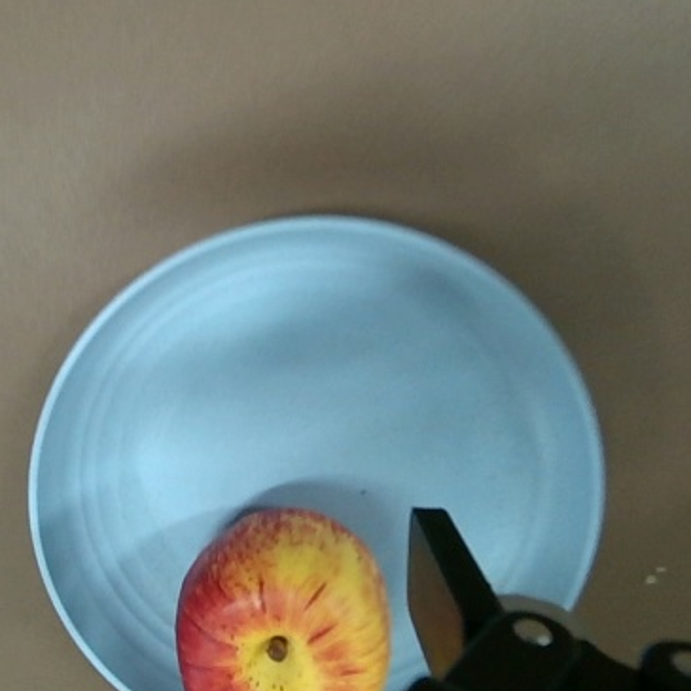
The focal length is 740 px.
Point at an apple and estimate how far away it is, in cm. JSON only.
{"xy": [284, 612], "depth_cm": 22.6}
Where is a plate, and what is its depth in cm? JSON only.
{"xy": [330, 360], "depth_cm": 27.0}
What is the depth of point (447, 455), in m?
0.274
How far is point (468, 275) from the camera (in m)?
0.248
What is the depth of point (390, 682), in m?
0.282
